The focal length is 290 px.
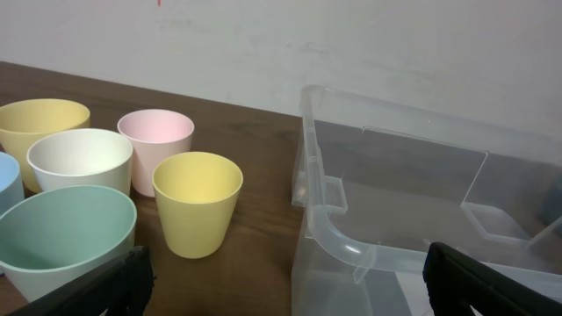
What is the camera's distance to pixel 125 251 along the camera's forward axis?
19.4cm

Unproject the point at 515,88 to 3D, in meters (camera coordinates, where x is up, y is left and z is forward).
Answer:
(0.147, -0.483, 0.588)

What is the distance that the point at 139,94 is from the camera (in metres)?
0.557

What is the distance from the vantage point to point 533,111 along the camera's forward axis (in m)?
0.617

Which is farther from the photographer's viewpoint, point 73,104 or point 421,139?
point 421,139

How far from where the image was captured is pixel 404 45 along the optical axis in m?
0.543

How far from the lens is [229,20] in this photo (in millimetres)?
519

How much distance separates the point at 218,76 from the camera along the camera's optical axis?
0.575 meters

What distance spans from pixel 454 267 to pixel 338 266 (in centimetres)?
11.5

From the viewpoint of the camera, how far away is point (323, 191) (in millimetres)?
187

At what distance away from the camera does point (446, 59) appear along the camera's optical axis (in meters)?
0.557

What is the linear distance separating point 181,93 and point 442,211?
0.527 m

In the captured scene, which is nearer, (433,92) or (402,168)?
(402,168)

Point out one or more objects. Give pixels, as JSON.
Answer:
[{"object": "yellow cup", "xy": [198, 202]}]

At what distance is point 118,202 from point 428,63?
584 millimetres

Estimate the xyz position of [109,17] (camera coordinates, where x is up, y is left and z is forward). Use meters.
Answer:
(0.258, 0.319, 0.516)

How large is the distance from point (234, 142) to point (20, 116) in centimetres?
26.7

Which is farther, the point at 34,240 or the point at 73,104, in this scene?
the point at 73,104
